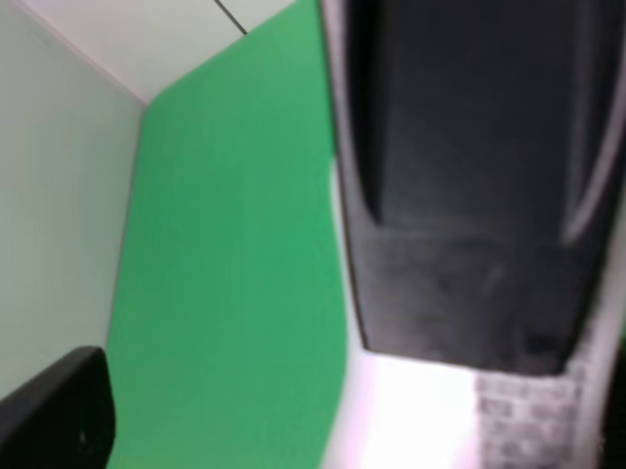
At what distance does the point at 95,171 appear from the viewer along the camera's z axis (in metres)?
0.65

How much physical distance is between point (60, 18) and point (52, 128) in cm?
12.7

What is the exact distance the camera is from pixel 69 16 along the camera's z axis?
25.54 inches

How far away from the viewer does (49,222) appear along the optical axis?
0.60 metres

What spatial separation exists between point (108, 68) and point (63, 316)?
304 mm

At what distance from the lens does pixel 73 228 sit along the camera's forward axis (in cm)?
61.6

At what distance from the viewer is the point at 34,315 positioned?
56.6cm

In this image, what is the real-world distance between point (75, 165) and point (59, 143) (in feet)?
0.09

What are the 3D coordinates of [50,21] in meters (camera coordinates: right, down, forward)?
(-0.290, -0.233, 0.666)

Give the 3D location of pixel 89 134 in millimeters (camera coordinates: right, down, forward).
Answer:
(-246, -107, 662)

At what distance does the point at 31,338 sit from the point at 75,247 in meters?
0.10

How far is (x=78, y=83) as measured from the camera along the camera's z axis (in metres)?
0.67

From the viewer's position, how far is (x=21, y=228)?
0.59m

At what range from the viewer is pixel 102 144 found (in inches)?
26.40

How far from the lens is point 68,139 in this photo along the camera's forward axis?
0.64 metres

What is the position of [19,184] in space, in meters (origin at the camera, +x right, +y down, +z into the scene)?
(-0.292, -0.047, 0.599)

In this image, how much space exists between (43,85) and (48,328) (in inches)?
10.20
